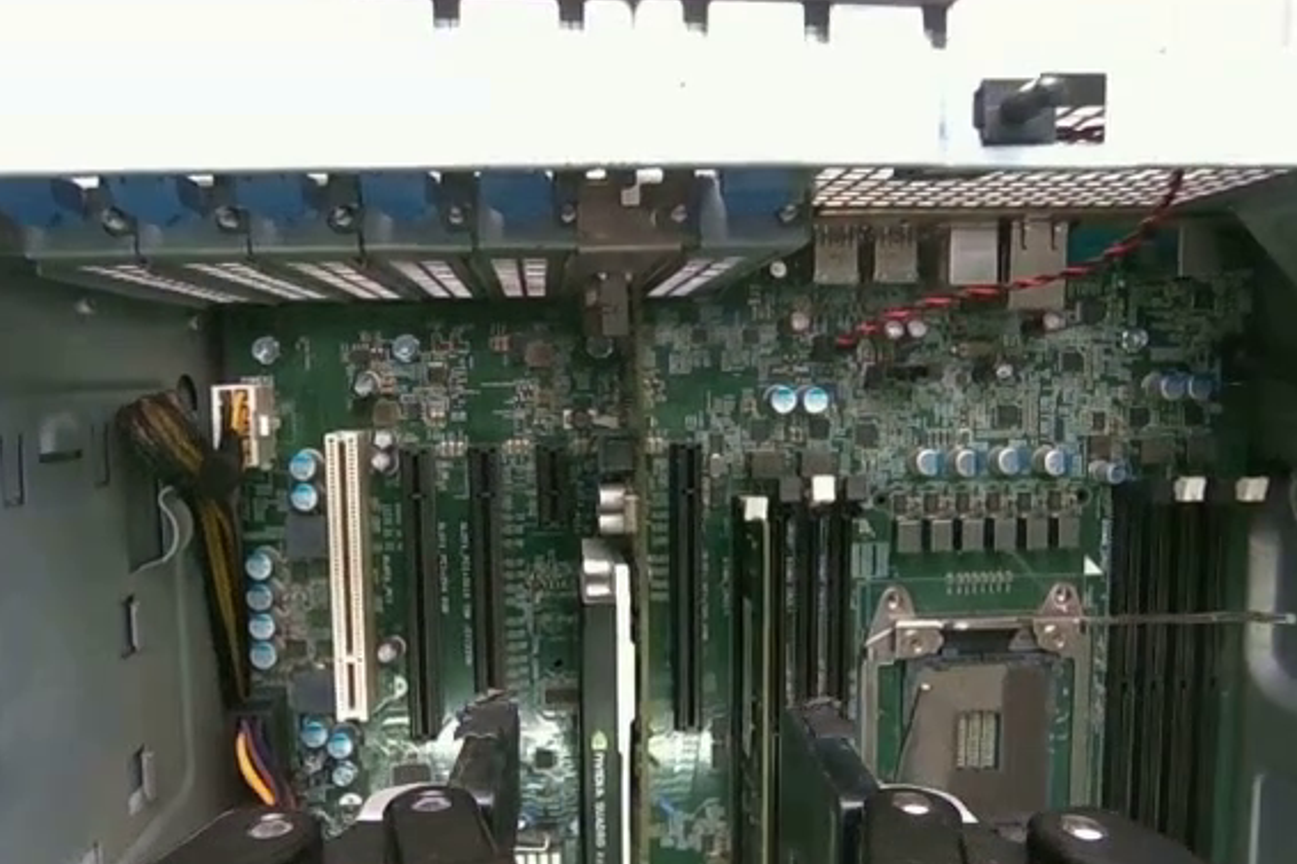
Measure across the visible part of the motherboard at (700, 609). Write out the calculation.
Actual size ≈ 27.3 cm
Endpoints: (251, 648), (1111, 574)
Size in the image = √((1111 − 251)² + (648 − 574)²) = 863 px
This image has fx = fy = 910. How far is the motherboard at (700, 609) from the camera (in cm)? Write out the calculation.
Distance = focal length × actual size ÷ size in the image = 910 × 27.3 ÷ 863 = 28.8 cm
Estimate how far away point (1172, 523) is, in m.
0.288
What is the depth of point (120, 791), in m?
0.211
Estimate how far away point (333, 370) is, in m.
0.272
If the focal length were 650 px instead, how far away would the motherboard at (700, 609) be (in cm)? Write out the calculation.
Distance = focal length × actual size ÷ size in the image = 650 × 27.3 ÷ 863 = 20.6 cm
